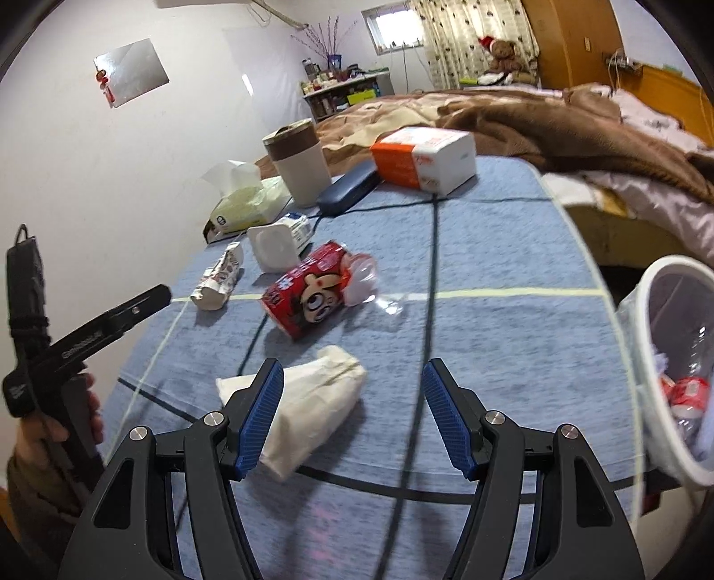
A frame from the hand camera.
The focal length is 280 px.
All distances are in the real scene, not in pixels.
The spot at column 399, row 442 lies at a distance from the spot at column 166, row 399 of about 24 cm.
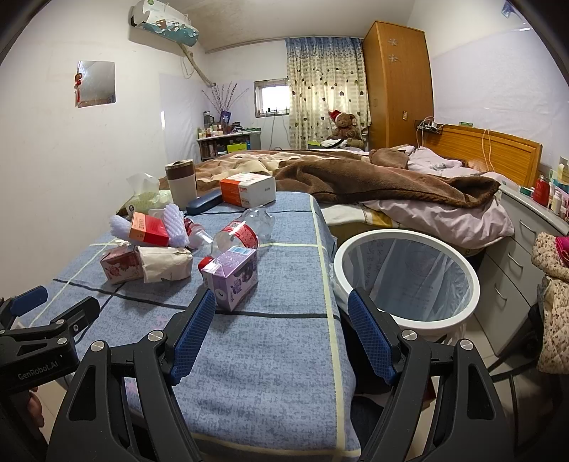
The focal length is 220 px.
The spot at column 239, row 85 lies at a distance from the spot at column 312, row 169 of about 242 cm.
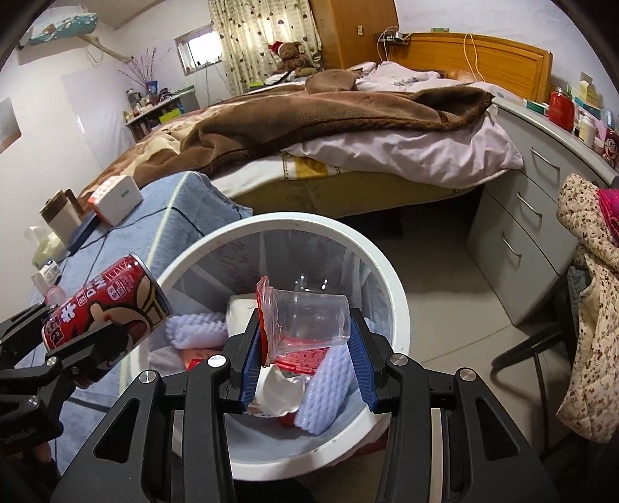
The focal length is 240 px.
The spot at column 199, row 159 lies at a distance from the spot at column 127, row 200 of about 30 cm.
